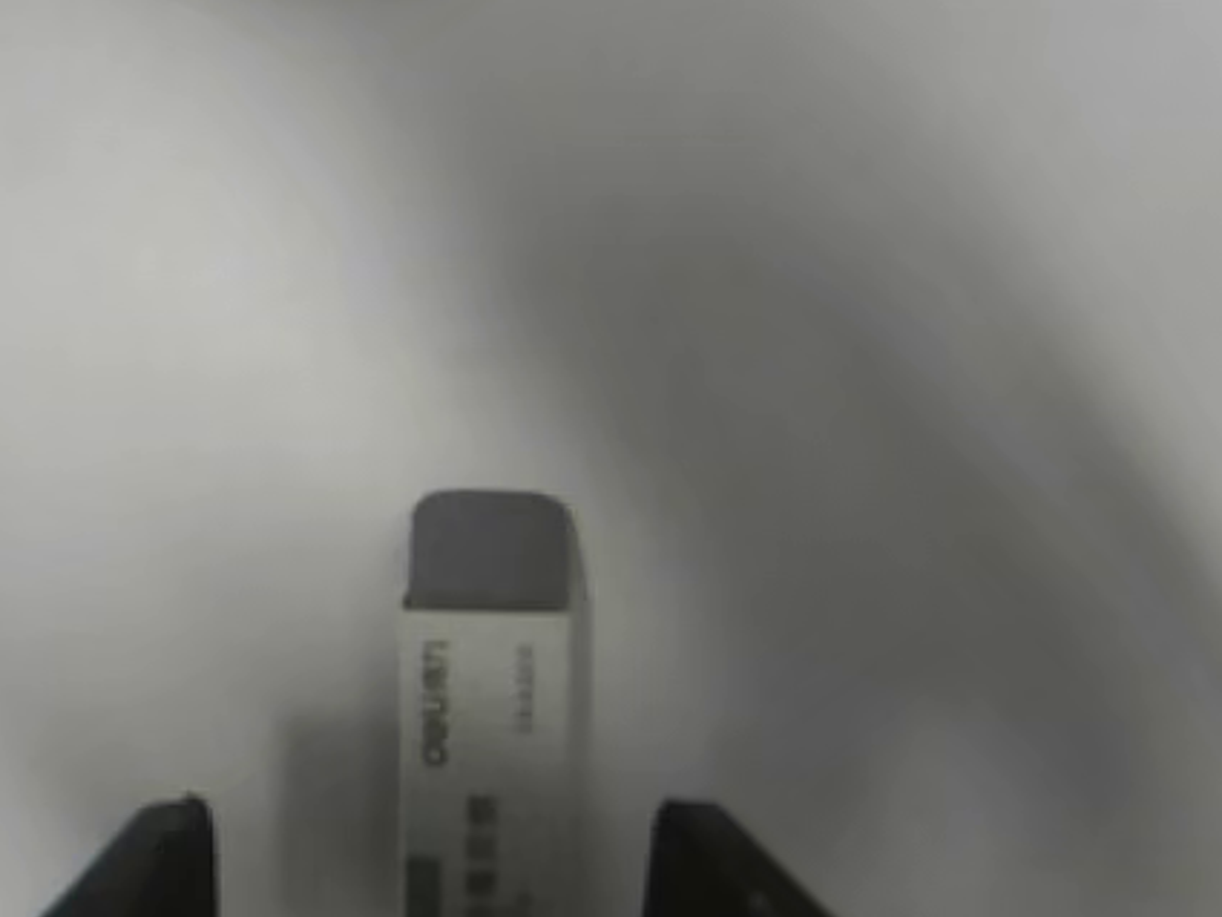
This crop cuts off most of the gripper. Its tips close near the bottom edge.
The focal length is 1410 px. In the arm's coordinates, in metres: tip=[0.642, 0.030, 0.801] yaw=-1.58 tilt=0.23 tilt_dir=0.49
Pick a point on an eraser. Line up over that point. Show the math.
Eraser: pixel (484, 855)
Going straight down, the gripper lands at: (450, 846)
Offset right in the picture ≈ 0.004 m
Offset up in the picture ≈ 0.000 m
Picture right, in the arm's axes = (cos(yaw), sin(yaw)) = (cos(-1.58), sin(-1.58)) = (-0.009, -1.000)
Picture up, in the arm's axes = (-sin(yaw), cos(yaw)) = (1.000, -0.009)
Move = offset right × picture right + offset up × picture up = 0.004 × (-0.009, -1.000) + 0.000 × (1.000, -0.009) = (0.000, -0.004) m
New position = tip + move = (0.642, 0.030) + (0.000, -0.004) = (0.642, 0.026) m
Distance to move = √(0.000² + (-0.004)²) = 0.004 m
Lined up to begin with (within 0.02 m)? 0.004 < 0.02, so yes
